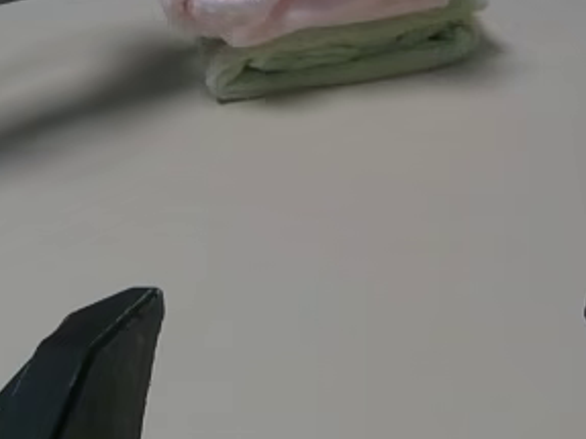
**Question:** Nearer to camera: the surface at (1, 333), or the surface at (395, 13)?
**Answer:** Going with the surface at (1, 333).

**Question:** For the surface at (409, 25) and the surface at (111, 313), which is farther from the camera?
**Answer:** Looks like the surface at (409, 25).

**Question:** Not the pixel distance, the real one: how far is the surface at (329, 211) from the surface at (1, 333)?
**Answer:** Best guess: 15.5 cm.

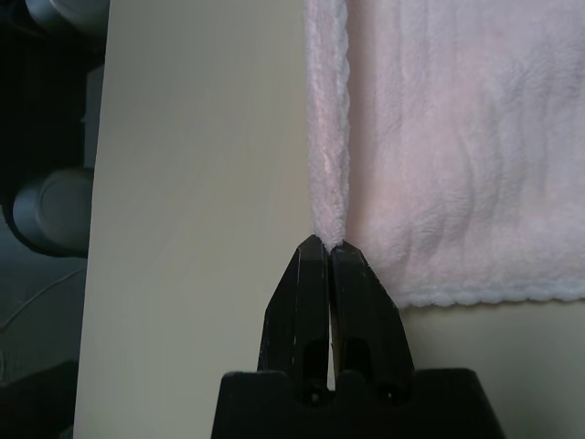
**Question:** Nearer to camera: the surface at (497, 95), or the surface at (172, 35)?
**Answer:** Going with the surface at (497, 95).

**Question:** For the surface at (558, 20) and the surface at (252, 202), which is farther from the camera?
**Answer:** Looks like the surface at (252, 202).

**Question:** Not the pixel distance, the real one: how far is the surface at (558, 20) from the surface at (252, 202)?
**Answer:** Best guess: 14.7 cm.

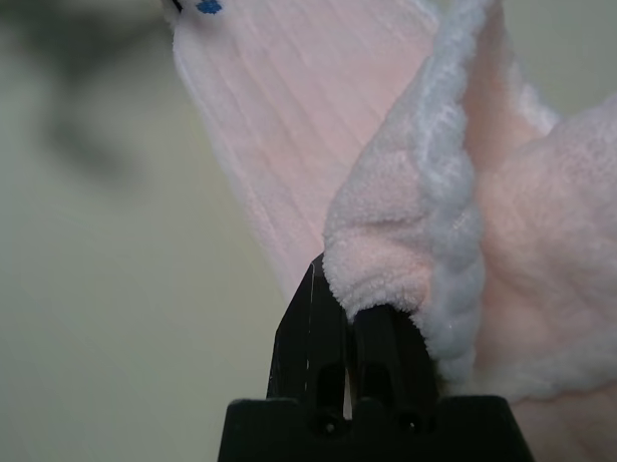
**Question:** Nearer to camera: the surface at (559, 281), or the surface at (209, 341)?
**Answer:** Going with the surface at (559, 281).

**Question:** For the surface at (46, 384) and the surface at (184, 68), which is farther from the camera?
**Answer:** Looks like the surface at (184, 68).

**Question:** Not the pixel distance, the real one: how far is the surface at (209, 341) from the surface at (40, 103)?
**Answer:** Best guess: 17.6 cm.

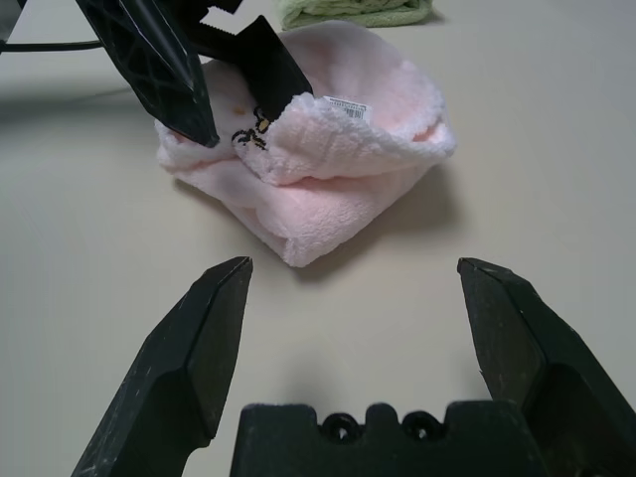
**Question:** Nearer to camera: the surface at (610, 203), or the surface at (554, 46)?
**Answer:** Going with the surface at (610, 203).

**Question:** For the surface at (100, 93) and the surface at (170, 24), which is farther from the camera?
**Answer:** Looks like the surface at (100, 93).

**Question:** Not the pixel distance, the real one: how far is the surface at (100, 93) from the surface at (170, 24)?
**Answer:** Best guess: 22.8 cm.

